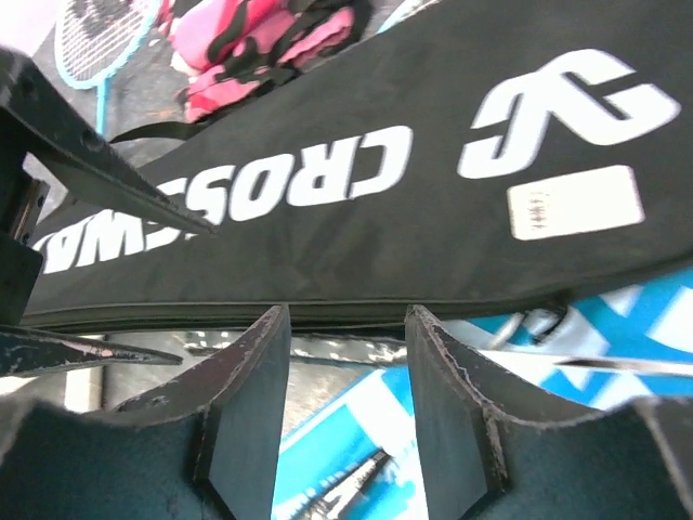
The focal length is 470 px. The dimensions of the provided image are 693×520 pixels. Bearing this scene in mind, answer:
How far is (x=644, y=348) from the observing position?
0.238m

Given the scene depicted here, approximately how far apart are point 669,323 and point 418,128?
0.606 feet

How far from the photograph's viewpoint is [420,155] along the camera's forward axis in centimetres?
30.3

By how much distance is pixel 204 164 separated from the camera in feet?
1.220

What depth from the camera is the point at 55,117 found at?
0.598 feet

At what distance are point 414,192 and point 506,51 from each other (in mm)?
115

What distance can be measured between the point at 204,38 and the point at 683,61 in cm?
34.5

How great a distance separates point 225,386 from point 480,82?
0.282 metres

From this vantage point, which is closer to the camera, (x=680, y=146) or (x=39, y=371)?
(x=39, y=371)

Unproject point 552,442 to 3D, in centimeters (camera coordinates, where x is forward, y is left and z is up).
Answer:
(4.4, -2.0, -1.7)

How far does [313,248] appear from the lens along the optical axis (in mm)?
310

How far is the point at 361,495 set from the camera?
0.880ft

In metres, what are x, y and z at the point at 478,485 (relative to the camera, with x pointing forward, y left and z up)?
(0.061, -0.017, -0.030)

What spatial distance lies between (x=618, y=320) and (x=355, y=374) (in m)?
0.162

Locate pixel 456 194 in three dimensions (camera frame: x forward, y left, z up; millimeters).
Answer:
(283, -67, 40)

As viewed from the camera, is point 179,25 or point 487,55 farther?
point 179,25

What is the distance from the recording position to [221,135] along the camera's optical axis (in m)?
0.378

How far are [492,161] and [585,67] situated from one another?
77mm

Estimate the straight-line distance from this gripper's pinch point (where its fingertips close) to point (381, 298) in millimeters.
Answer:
129

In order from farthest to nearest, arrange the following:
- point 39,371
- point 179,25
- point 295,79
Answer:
point 179,25
point 295,79
point 39,371

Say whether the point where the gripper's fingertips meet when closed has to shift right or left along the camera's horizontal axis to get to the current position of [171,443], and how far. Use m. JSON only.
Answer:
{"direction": "left", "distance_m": 0.019}

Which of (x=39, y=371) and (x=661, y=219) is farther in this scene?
(x=661, y=219)

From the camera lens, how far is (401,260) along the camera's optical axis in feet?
0.931

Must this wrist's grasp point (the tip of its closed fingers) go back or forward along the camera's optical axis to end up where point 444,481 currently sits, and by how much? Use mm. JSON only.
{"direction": "back", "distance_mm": 67}

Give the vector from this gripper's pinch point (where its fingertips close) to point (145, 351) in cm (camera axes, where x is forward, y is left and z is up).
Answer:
(7.6, 9.7, -2.7)

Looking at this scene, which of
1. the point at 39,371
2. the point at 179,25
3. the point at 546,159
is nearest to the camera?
the point at 39,371

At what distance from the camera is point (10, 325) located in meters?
0.217
